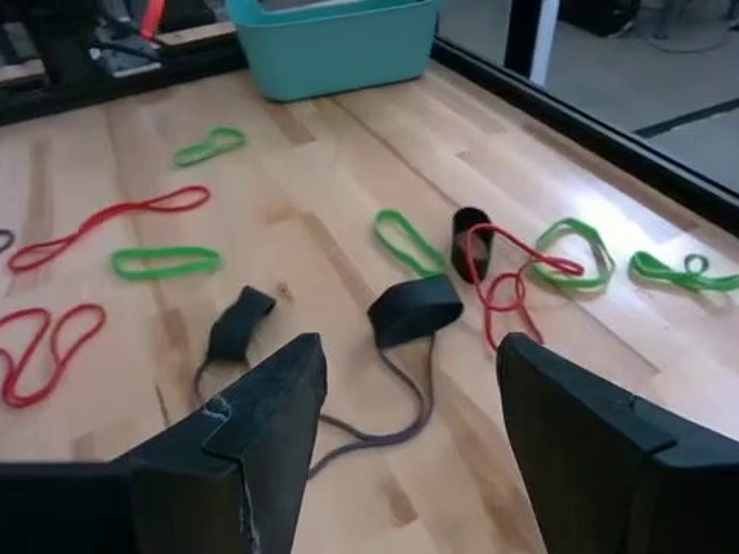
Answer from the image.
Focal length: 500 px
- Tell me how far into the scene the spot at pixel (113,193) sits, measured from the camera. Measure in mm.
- Estimated at 397mm.
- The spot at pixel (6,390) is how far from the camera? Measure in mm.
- Approximately 262mm.
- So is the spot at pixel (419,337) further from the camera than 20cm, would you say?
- yes
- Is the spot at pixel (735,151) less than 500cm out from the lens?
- yes
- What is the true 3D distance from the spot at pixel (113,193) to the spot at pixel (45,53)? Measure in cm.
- roughly 21.8cm
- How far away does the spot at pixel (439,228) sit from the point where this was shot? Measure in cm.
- It's roughly 34.3cm from the lens.
